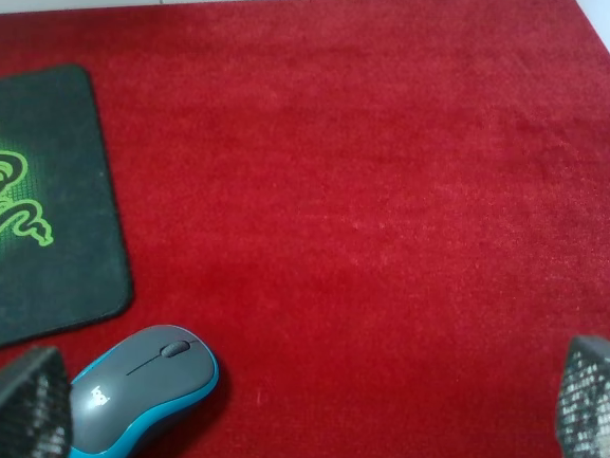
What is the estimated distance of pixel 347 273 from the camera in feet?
1.425

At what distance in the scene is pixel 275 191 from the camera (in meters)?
0.482

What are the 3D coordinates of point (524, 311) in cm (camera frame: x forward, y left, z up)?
(41.5, -14.0, -5.2)

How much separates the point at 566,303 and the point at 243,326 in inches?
8.13

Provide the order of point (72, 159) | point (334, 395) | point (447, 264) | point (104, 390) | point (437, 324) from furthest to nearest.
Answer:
point (72, 159) > point (447, 264) > point (437, 324) > point (334, 395) > point (104, 390)

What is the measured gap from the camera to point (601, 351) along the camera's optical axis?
11.8 centimetres

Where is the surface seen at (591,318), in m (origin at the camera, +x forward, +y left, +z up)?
(0.411, -0.179, -0.056)

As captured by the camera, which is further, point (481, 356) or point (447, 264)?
point (447, 264)

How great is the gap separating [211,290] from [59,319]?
9.7 centimetres

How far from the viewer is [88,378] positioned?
0.351m

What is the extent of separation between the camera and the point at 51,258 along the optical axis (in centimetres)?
44.1

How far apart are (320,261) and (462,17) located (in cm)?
32.0

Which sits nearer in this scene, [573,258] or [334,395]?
[334,395]

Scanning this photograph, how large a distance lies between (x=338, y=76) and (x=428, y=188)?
0.149m

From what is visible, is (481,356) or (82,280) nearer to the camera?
(481,356)

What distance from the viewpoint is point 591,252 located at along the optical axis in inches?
17.46

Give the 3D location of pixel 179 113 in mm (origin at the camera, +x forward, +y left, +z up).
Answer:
(539, 106, 97)

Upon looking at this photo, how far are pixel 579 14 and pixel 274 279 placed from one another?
16.37 inches

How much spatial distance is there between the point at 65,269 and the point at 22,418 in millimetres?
356

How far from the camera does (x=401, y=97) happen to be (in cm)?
54.7

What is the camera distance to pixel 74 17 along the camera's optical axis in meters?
0.628

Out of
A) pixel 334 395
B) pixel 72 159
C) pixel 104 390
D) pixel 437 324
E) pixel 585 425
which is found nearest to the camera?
pixel 585 425

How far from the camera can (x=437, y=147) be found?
50.9cm
